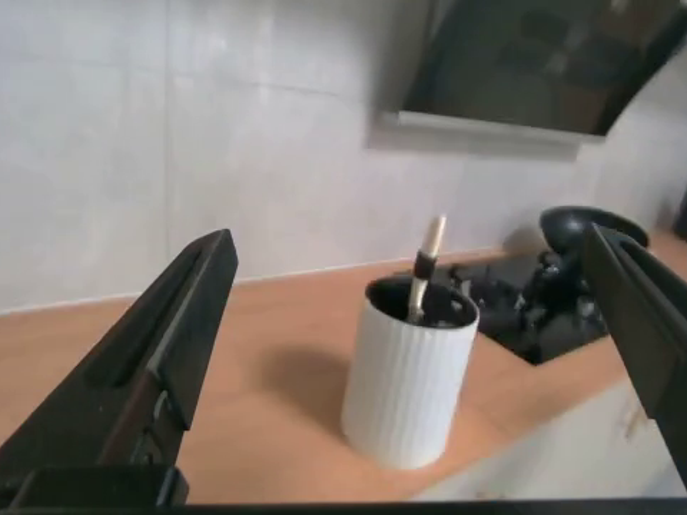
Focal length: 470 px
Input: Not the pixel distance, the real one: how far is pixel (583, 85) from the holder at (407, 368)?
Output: 99.6 centimeters
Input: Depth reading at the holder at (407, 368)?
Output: 54.8 centimeters
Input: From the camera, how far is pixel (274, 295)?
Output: 97.3 centimeters
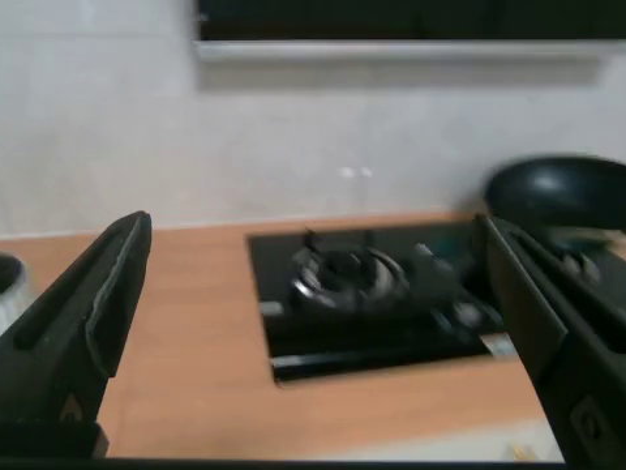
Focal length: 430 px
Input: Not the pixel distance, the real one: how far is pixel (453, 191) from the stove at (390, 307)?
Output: 47.2 centimeters
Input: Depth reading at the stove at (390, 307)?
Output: 73.1 centimeters
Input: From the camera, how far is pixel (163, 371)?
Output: 57.5 centimeters
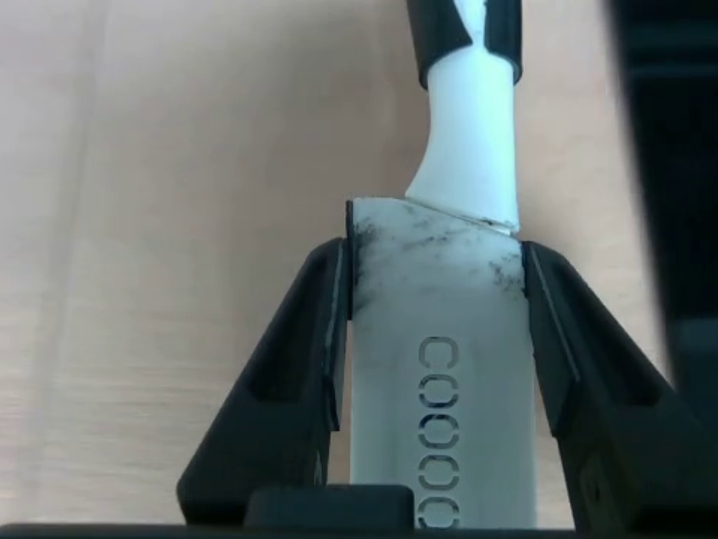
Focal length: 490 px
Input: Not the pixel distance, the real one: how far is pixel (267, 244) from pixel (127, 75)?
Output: 9.8 centimeters
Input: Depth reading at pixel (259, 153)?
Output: 19.5 centimeters
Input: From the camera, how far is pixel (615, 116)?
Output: 18.4 centimeters
